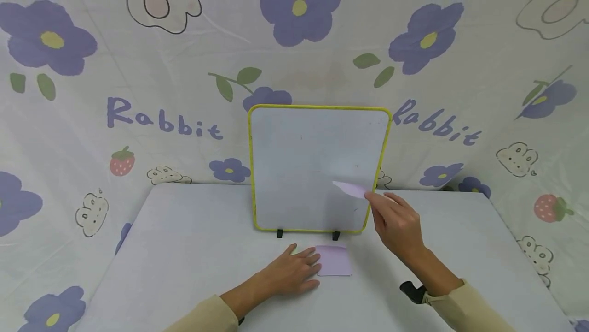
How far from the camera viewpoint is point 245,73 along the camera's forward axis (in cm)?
44.7

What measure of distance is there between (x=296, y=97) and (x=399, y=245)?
0.354 m

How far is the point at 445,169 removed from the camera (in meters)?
0.672

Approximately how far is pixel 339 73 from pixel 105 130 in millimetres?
516

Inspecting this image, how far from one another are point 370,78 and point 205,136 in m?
0.398

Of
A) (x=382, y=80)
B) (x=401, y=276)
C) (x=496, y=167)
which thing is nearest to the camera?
(x=382, y=80)

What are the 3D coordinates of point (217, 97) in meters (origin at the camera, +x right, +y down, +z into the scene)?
(-0.150, -0.156, 0.497)

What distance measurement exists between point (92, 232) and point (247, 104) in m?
0.444

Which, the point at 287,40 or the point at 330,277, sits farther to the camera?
the point at 330,277

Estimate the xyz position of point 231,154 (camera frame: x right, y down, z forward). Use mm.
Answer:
(-155, -31, 641)

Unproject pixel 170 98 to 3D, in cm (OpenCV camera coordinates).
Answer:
(-25.0, -15.5, 50.1)

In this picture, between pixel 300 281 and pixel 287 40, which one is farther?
pixel 300 281

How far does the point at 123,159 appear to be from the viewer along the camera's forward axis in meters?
0.610

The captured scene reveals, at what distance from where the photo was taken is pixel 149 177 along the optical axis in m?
0.705

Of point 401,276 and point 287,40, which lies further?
point 401,276

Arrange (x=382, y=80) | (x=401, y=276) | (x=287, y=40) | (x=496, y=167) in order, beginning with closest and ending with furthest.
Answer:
(x=287, y=40)
(x=382, y=80)
(x=401, y=276)
(x=496, y=167)

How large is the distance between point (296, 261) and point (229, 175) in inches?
13.61

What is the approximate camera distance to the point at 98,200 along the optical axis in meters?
0.519

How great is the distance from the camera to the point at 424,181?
0.718m

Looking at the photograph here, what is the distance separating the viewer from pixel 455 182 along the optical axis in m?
0.809

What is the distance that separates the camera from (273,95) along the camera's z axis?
0.480 meters

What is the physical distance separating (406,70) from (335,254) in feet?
1.544

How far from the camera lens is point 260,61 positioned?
16.79 inches
